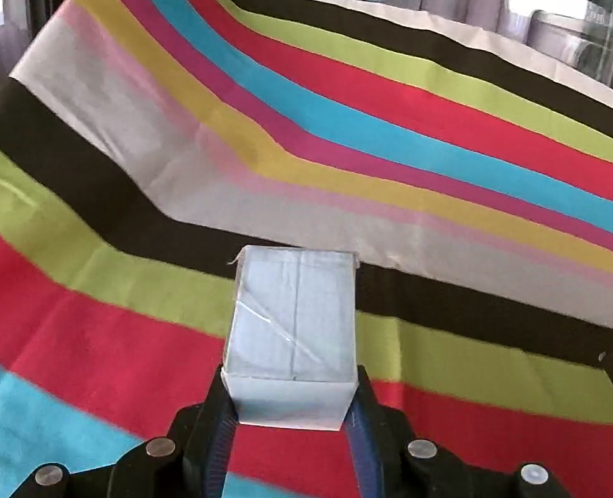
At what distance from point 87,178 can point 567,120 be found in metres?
0.539

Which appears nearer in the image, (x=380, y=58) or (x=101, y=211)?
(x=101, y=211)

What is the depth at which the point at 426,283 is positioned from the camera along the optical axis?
24.0 centimetres

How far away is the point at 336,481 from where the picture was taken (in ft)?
0.455

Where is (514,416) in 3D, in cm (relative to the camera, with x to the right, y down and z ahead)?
(11.1, 8.5, 16.6)

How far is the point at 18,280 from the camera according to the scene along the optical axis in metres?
0.185

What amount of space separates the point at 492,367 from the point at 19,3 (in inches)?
44.73

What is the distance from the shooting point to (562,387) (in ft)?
0.593

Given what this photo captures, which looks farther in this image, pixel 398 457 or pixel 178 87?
pixel 178 87

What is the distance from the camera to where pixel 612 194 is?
0.391m

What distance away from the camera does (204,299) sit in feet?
0.690

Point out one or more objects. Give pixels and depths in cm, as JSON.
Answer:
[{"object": "striped table", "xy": [419, 143], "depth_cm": 40.1}, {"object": "pale box", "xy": [292, 336], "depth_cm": 9.5}]

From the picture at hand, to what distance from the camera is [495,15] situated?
1.842ft

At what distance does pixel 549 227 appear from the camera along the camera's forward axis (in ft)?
1.052

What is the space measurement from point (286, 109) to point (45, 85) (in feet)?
0.782

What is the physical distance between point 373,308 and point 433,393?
62 millimetres

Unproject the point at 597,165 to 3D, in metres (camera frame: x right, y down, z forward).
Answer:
(0.392, -0.118, 0.399)

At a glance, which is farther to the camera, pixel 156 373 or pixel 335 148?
pixel 335 148
